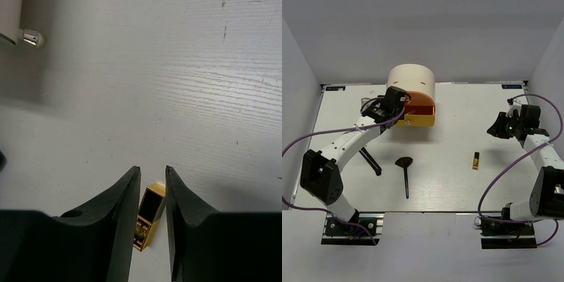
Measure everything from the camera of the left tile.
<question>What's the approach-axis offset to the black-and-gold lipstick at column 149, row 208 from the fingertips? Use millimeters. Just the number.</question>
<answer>28</answer>
